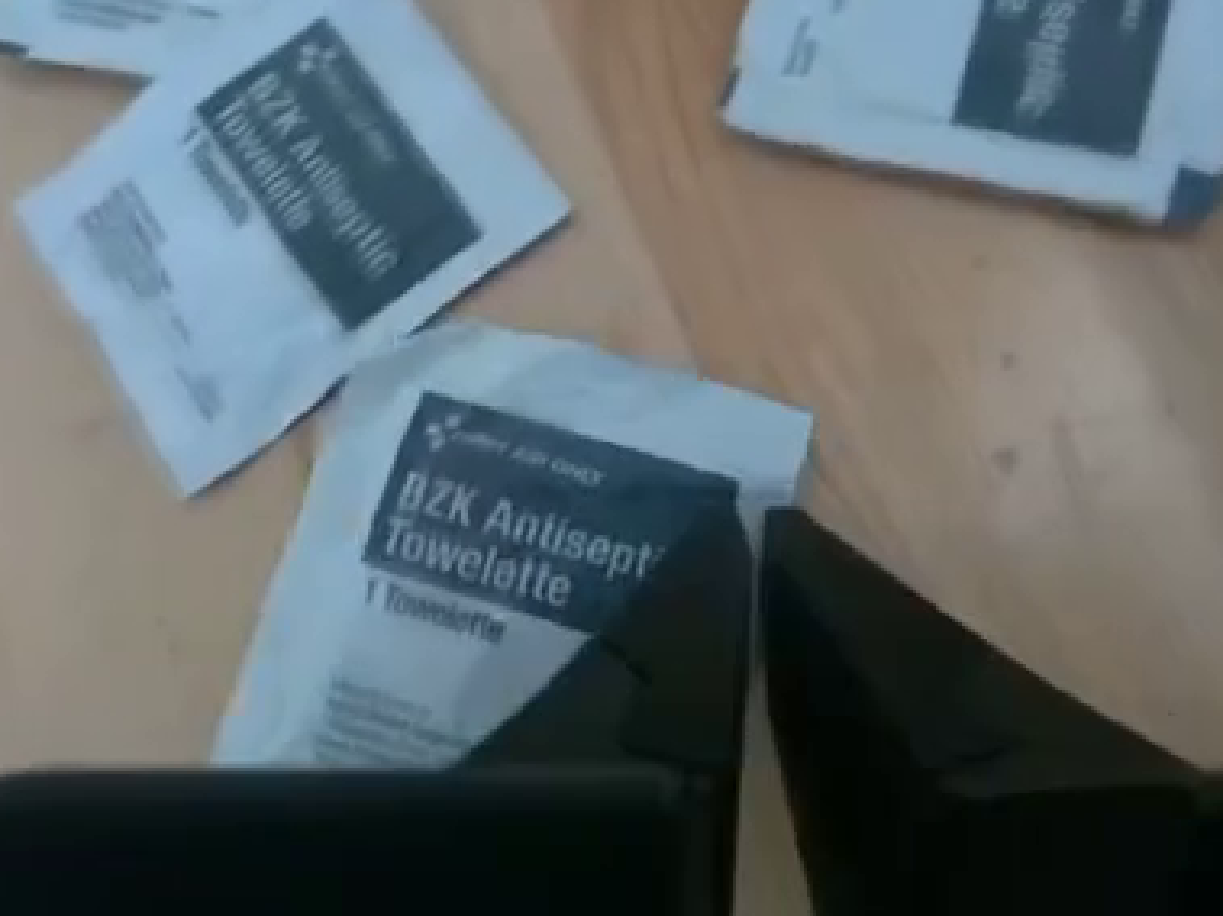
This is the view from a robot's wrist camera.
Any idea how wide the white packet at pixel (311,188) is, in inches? That'd be about 2.2 in.
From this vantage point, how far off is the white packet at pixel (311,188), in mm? Maybe 126 mm.
